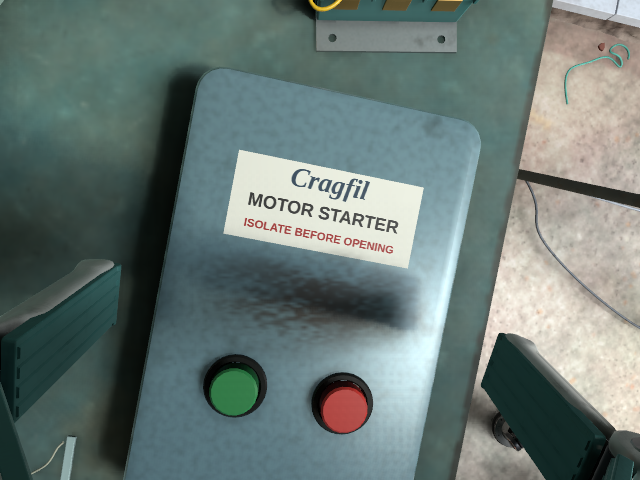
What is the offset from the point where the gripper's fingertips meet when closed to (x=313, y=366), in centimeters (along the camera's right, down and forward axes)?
(0.1, 2.8, 4.3)

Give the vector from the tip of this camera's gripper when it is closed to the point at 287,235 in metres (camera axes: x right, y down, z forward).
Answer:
(-0.012, -0.035, 0.040)

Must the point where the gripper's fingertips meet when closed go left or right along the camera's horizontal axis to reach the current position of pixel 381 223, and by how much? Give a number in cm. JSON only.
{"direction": "right", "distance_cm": 3.3}

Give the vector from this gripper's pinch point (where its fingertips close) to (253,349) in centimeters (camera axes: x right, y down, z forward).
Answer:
(-2.8, 1.9, 4.1)

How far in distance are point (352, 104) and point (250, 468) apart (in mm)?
182

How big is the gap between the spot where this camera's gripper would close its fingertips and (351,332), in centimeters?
4.9

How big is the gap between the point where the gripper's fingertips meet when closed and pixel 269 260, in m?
0.050

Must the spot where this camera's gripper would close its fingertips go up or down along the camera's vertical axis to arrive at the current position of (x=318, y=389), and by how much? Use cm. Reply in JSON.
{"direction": "down", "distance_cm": 3.8}

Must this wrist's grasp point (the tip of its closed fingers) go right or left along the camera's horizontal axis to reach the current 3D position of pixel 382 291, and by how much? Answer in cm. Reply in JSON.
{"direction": "right", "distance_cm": 3.4}

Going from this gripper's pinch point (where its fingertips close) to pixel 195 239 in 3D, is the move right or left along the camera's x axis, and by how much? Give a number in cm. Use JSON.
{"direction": "left", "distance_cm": 5.5}

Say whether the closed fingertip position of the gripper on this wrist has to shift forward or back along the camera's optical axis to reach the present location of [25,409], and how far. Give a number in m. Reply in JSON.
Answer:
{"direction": "back", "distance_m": 0.056}

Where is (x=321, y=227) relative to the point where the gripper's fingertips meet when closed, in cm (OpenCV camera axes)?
(0.4, -3.9, 4.1)

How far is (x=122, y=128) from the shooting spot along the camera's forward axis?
0.240 meters

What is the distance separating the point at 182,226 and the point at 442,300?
0.130 m

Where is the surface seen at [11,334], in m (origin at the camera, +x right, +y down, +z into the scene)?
(-0.075, 0.023, 0.106)

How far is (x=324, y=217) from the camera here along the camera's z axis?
8.25 inches

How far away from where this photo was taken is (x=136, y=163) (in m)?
0.241

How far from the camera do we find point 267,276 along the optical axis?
0.683ft

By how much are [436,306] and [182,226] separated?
128 millimetres

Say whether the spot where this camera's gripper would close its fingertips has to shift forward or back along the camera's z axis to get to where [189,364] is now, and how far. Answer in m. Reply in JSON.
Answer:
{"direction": "forward", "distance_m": 0.039}
